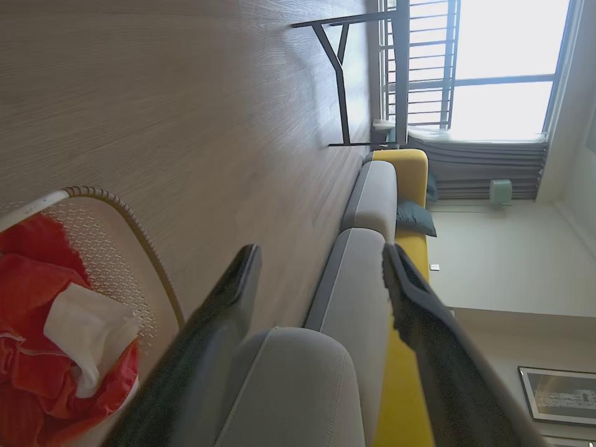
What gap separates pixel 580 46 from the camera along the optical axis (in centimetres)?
243.1

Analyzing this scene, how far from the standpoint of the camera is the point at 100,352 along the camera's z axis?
40.0 centimetres

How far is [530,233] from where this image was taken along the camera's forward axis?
2899 mm

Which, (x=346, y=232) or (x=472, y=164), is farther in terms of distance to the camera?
(x=472, y=164)

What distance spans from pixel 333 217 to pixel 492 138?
2523 mm

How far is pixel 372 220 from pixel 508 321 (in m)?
1.43

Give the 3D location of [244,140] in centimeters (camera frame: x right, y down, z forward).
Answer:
(-15.6, -24.4, 90.8)

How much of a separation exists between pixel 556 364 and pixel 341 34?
2767 millimetres

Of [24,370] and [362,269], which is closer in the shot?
[24,370]

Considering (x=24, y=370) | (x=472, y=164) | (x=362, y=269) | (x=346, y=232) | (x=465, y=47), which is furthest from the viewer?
(x=472, y=164)

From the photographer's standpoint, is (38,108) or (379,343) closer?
(38,108)

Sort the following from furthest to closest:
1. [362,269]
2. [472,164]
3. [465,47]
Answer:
[472,164] > [465,47] > [362,269]

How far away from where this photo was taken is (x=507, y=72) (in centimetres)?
291.1

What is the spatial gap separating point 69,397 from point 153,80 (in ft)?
1.72

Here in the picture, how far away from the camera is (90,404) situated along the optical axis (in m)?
0.38

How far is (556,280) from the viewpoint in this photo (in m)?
2.35

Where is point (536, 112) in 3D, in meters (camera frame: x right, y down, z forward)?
(2.616, -1.228, 3.013)

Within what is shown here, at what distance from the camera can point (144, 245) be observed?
40.2cm

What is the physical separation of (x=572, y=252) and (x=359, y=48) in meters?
2.73

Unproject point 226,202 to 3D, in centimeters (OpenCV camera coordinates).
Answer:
(-18.6, -5.7, 83.0)

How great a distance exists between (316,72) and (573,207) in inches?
129.49

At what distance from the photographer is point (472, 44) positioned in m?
2.88

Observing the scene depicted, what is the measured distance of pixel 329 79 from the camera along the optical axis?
1.74 metres
